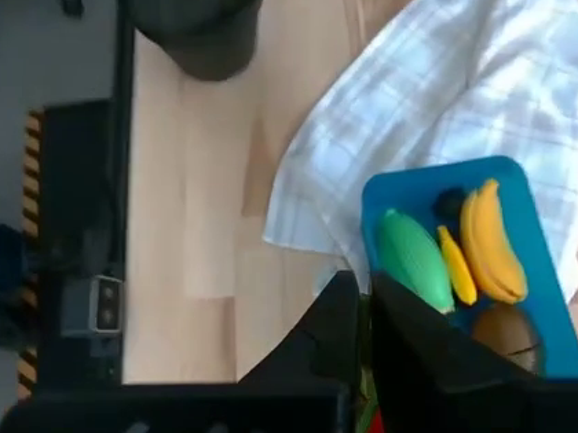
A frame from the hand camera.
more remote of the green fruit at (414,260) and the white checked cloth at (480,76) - the white checked cloth
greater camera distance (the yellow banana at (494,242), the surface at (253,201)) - the surface at (253,201)
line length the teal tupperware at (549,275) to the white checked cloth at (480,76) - 20 cm
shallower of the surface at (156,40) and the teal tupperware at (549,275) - the teal tupperware at (549,275)
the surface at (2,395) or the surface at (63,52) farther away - the surface at (63,52)
